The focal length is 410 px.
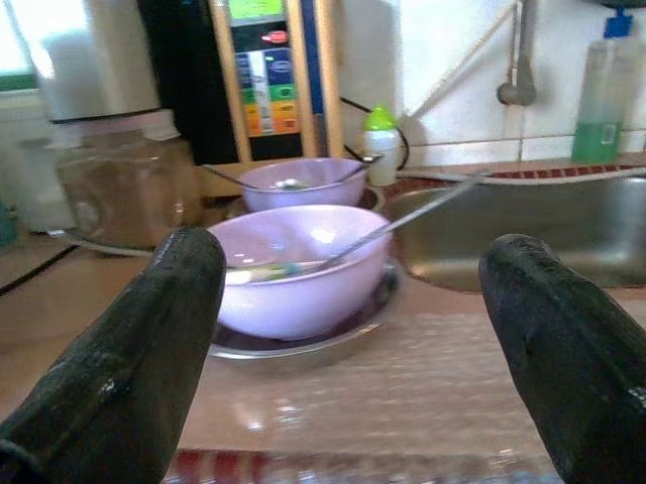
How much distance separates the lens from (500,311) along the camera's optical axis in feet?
0.305

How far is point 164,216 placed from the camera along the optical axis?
0.438 meters

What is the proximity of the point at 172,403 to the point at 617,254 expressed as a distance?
71.1 centimetres

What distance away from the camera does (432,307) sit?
0.305 meters

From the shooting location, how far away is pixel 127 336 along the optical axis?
6.2cm

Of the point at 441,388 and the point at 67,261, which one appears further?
the point at 67,261

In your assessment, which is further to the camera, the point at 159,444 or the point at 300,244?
the point at 300,244

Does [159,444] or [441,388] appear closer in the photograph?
[159,444]

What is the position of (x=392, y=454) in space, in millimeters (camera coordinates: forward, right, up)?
(198, 33, -104)

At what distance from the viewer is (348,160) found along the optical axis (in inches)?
19.44

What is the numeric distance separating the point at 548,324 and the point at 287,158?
48.3 centimetres

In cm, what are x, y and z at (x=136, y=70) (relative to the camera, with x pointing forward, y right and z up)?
(42.0, -19.4, 17.8)

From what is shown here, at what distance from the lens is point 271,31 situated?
47.4 cm

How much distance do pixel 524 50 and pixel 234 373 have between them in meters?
0.600

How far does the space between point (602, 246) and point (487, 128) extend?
0.827 ft

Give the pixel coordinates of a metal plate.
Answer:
(304, 339)

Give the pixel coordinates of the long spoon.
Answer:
(435, 204)

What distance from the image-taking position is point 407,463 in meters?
0.194

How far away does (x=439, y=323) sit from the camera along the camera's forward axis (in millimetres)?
285
